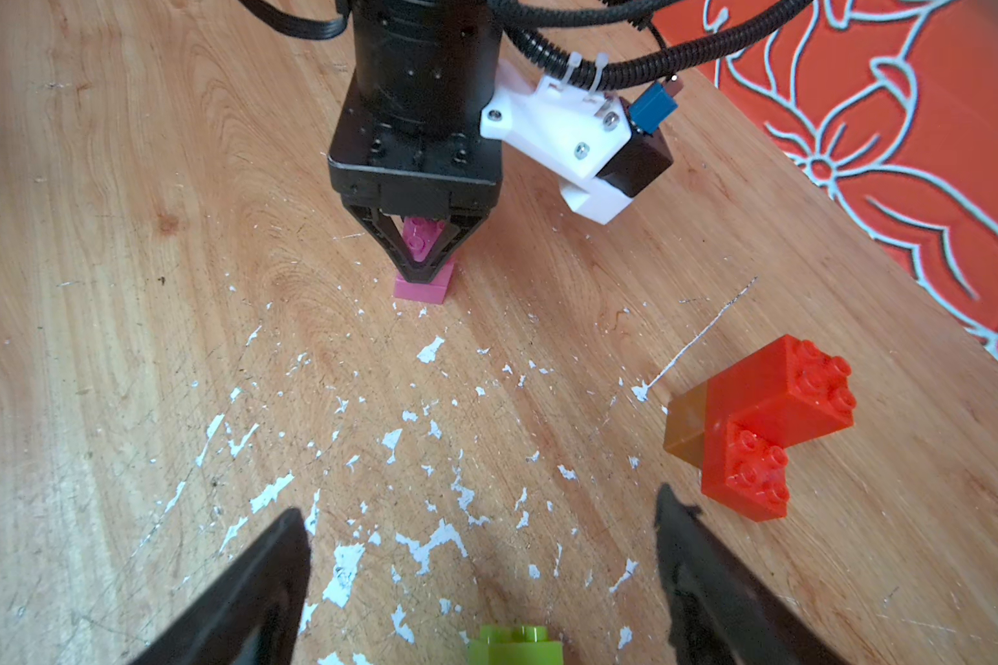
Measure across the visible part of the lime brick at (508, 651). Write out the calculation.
Physical size ~ 4.1 cm
Edge pixels: (468, 651), (563, 651)
Size in the image = 563 - 468 = 95 px
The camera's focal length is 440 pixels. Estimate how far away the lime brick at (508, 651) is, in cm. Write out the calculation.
Distance = focal length * physical size / size in the image = 440 * 4.1 / 95 = 19.0 cm
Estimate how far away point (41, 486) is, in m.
0.19
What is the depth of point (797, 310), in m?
0.37
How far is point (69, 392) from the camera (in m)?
0.21
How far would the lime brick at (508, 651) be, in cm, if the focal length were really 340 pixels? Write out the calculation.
Distance = focal length * physical size / size in the image = 340 * 4.1 / 95 = 14.7 cm
